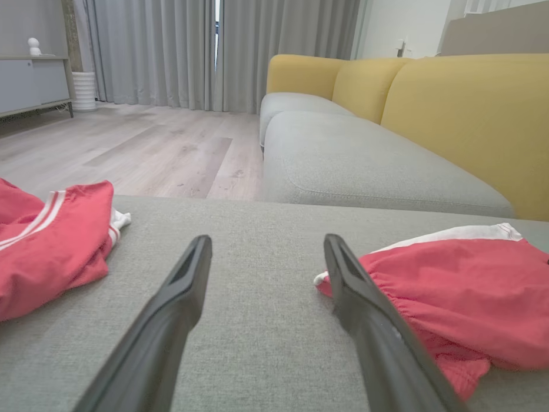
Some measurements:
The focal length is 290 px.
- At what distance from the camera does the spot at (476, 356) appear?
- 0.6 ft.
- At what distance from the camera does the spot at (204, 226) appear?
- 1.1 ft.
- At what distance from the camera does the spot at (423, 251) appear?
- 0.9 ft.
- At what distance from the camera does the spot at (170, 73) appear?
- 11.2 ft.
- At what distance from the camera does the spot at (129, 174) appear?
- 4.8 ft.
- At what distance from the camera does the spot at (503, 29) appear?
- 4.0 ft.
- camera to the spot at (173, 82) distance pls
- 11.4 ft.
